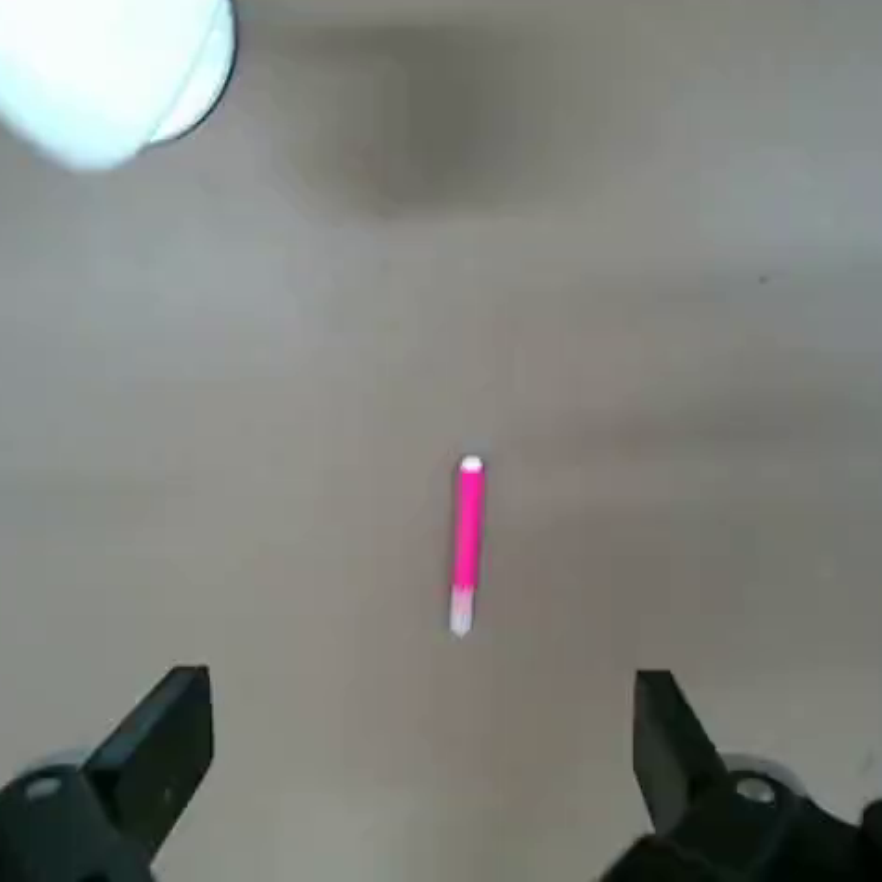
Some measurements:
The along-axis distance from the fingertips to the pink pen at column 466, row 546 works out to 36 cm.
